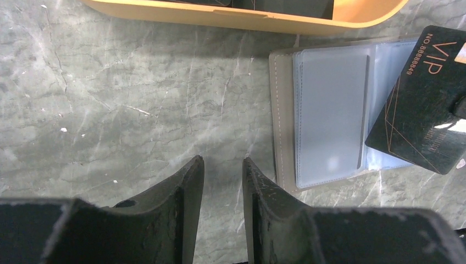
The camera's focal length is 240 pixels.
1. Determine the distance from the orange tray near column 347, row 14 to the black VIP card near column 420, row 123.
The distance of the orange tray near column 347, row 14 from the black VIP card near column 420, row 123 is about 3.4in.
